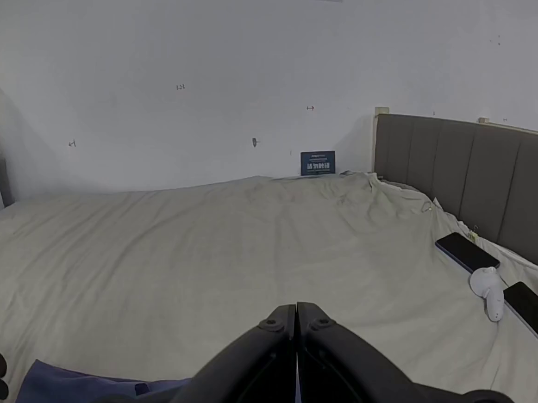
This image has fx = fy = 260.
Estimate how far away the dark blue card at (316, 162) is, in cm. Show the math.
Physical size ≈ 17.2 cm
Edges: (301, 163), (335, 162)
Size in the image = sqrt((335 - 301)^2 + (163 - 162)^2) = 34 px
Depth = focal length * physical size / size in the image = 260 * 17.2 / 34 = 131.5 cm
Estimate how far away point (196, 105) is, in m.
1.105
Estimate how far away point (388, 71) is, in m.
1.232
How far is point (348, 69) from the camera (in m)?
1.193
